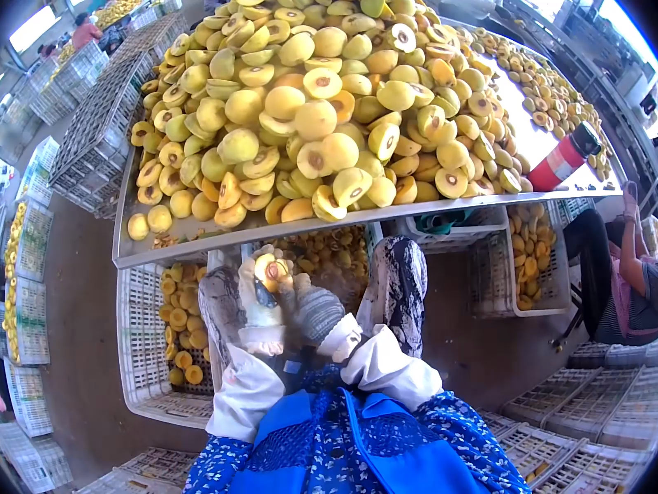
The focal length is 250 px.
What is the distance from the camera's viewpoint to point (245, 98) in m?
0.346

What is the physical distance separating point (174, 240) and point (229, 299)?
178mm

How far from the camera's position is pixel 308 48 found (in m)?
0.344

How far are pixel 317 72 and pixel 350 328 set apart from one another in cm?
41.8

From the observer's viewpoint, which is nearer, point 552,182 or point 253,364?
point 253,364

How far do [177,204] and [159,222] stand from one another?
57 mm

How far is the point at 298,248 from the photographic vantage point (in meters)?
0.709

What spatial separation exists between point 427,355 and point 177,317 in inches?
34.85

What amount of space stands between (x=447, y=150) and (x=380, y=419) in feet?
1.459

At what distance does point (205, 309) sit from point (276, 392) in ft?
0.813

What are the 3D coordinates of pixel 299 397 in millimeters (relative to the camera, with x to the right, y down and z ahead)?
(-36, 189, 277)

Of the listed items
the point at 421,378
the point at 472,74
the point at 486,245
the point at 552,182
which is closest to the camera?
the point at 421,378

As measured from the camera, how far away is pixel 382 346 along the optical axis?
1.097ft

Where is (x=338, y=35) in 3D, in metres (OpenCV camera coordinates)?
(0.020, -0.385, 0.338)

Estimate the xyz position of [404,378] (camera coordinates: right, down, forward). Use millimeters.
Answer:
(107, 184, 310)

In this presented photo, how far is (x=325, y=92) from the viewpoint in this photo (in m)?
0.361

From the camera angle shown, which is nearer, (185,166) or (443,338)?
(185,166)

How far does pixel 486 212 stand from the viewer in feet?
2.406

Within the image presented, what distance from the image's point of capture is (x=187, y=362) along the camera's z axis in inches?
28.15

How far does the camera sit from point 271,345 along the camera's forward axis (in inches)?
13.15

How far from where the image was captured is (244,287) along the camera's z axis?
0.349 metres

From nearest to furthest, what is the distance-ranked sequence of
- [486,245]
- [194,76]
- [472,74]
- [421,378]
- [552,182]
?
[421,378] < [194,76] < [472,74] < [552,182] < [486,245]

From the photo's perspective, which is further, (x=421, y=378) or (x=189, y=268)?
(x=189, y=268)
